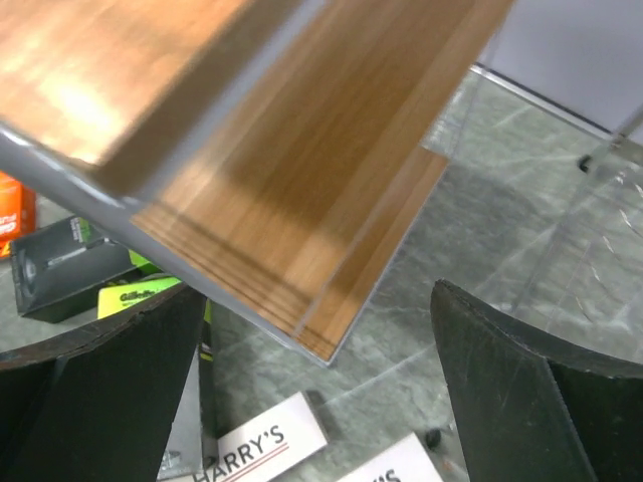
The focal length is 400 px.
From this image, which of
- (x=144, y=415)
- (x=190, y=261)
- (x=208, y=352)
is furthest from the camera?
(x=208, y=352)

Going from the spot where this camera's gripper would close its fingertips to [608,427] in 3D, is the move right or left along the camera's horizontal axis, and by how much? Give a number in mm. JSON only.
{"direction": "right", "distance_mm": 44}

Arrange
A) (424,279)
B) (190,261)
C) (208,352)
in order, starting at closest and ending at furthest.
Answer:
(190,261)
(208,352)
(424,279)

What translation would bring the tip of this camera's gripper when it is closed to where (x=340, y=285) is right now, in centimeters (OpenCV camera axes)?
(1.8, 3.5, 30.6)

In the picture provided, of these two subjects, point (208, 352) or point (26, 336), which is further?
point (26, 336)

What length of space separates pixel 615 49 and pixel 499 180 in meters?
0.184

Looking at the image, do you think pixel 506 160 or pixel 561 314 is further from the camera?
pixel 506 160

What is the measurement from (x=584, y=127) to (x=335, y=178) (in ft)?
1.483

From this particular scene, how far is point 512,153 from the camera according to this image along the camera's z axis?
51.2 cm

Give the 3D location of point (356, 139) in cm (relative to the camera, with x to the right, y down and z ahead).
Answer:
(1.7, -6.2, 24.5)

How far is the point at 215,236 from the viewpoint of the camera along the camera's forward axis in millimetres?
232

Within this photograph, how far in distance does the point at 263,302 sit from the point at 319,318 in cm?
23.4

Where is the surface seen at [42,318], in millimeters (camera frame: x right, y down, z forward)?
(-330, 92, 450)

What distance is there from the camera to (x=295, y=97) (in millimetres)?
258

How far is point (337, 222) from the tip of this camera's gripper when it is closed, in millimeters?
85

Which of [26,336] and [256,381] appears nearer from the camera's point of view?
[256,381]

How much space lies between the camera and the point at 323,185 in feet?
0.776

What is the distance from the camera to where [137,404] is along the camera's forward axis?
0.320 ft

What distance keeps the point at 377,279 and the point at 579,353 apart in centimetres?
38.5

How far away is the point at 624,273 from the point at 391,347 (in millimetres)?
283

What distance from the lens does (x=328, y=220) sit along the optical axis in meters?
0.229

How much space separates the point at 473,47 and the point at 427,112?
0.199 ft

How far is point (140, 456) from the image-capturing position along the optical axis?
0.099 metres

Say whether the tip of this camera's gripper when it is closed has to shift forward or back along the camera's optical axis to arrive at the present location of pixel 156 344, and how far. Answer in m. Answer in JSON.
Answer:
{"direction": "back", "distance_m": 0.042}

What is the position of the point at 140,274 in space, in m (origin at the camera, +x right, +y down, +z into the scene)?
(-0.213, 0.040, 0.443)

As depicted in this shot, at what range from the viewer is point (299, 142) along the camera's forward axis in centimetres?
24.7

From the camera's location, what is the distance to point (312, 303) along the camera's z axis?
0.215m
